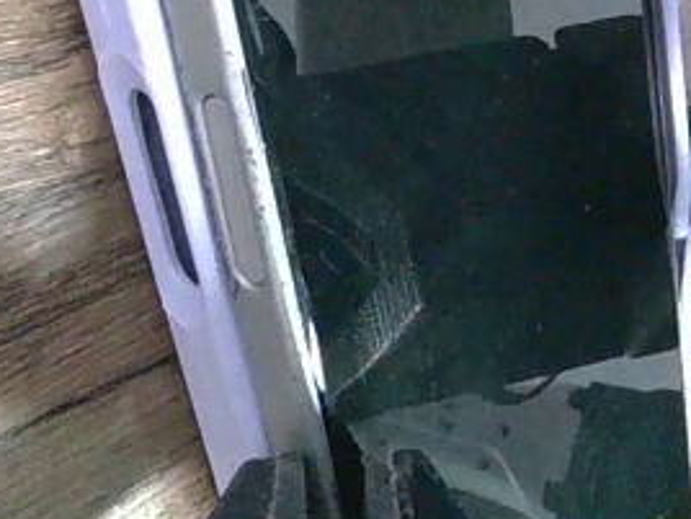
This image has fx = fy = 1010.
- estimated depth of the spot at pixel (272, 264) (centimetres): 9
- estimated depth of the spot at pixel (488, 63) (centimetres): 10
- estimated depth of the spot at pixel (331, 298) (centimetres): 9
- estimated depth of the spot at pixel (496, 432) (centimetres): 11
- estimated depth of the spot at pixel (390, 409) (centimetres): 10
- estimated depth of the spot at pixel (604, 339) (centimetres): 12
